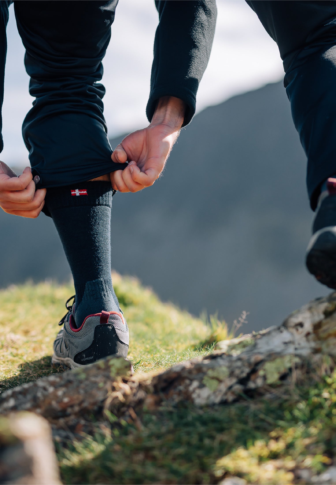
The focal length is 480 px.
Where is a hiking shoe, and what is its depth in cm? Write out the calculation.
Position in the image: (90, 338)
Edges: (54, 348), (127, 328)
Size in pixels = sqrt((127 - 54)**2 + (348 - 328)**2) = 76 px
True size ~ 12.3 cm
Depth = focal length * true size / size in pixels = 480 * 12.3 / 76 = 77.7 cm
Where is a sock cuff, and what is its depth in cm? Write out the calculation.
Position in the image: (79, 195)
Edges: (44, 199), (114, 191)
Size in pixels = sqrt((114 - 44)**2 + (199 - 191)**2) = 70 px
True size ~ 11.7 cm
Depth = focal length * true size / size in pixels = 480 * 11.7 / 70 = 80.2 cm
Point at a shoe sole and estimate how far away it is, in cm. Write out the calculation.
Position in the image: (72, 363)
Edges: (51, 360), (133, 369)
Size in pixels = sqrt((133 - 51)**2 + (369 - 360)**2) = 82 px
True size ~ 14.3 cm
Depth = focal length * true size / size in pixels = 480 * 14.3 / 82 = 83.7 cm
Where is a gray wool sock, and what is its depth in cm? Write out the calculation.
Position in the image: (86, 242)
Edges: (77, 184), (96, 312)
Size in pixels = sqrt((96 - 77)**2 + (312 - 184)**2) = 129 px
True size ~ 21.7 cm
Depth = focal length * true size / size in pixels = 480 * 21.7 / 129 = 80.7 cm
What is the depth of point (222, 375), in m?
0.577
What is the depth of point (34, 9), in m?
0.796
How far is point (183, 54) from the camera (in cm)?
82.3
